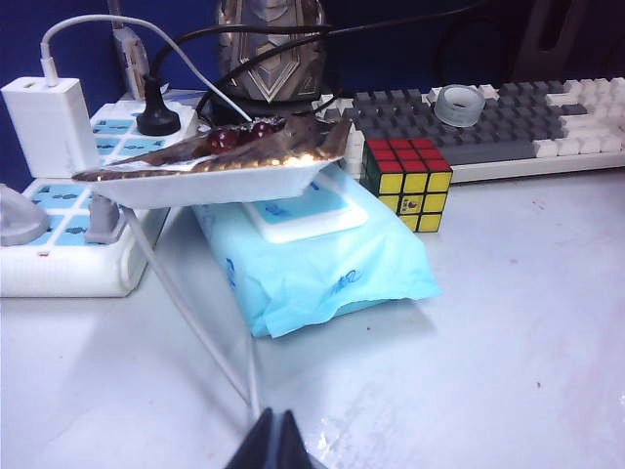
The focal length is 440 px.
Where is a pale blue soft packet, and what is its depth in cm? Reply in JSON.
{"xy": [291, 285], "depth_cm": 23.7}
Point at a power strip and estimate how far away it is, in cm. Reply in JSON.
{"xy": [62, 266], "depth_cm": 27.2}
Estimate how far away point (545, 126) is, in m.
0.43
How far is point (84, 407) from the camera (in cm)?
22.6
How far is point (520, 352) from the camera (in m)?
0.26
